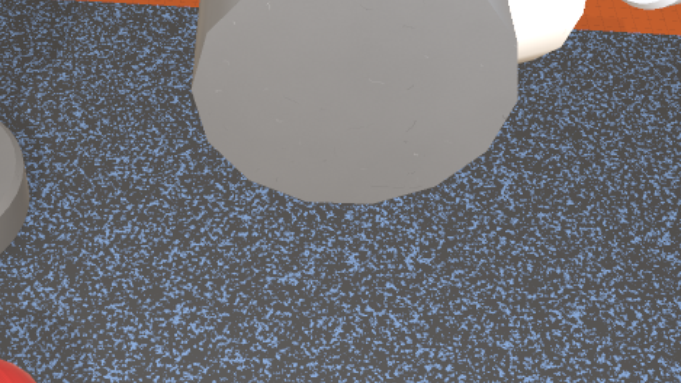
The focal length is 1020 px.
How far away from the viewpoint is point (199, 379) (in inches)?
21.27

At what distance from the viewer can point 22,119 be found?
0.663 metres

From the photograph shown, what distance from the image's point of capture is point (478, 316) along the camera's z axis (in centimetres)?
59.0

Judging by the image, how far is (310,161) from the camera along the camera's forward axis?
0.335 metres

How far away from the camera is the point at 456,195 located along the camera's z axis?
654 millimetres

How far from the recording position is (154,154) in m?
0.653

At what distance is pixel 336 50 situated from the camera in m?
0.303
